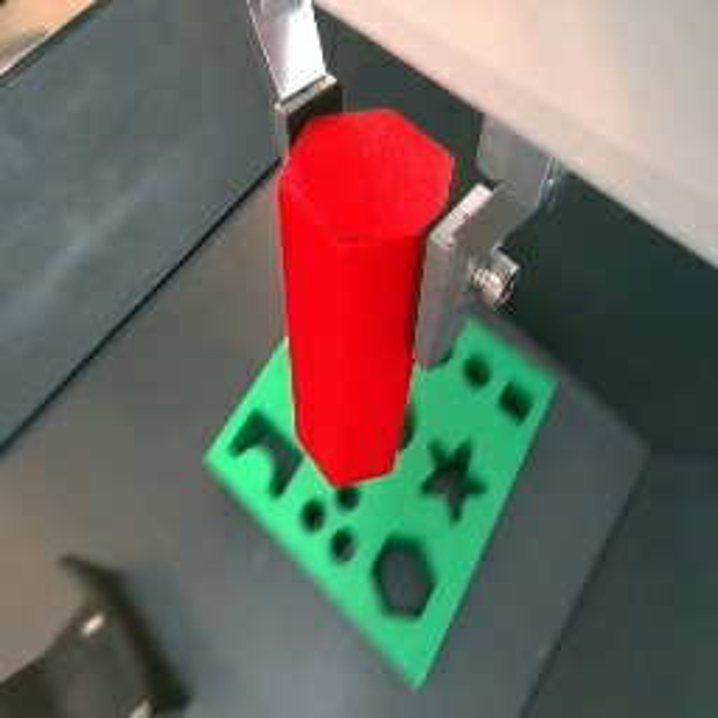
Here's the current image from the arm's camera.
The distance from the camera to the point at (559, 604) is 38.3 centimetres.
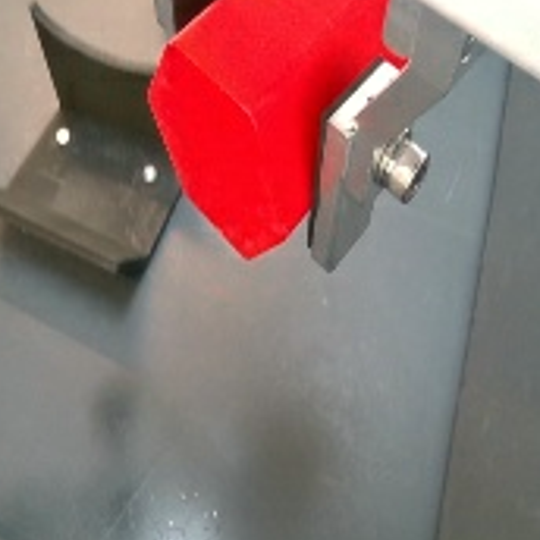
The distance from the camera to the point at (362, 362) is 30.4 centimetres.
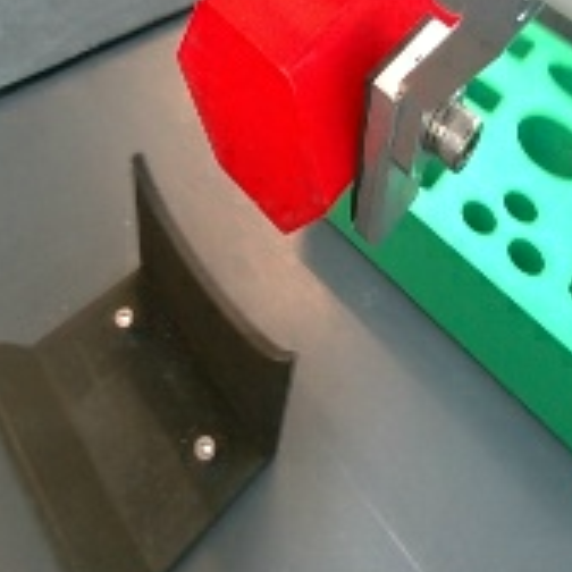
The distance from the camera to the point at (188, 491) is 26.7 centimetres.
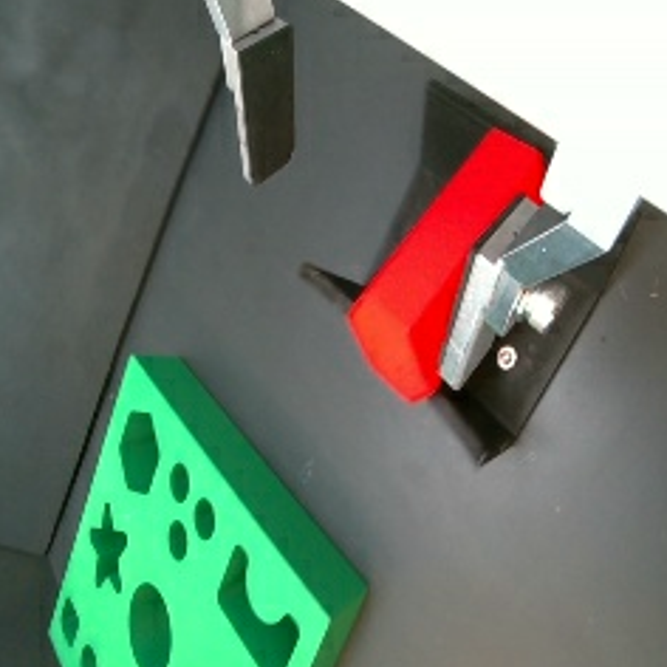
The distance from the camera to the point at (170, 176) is 40.5 centimetres.
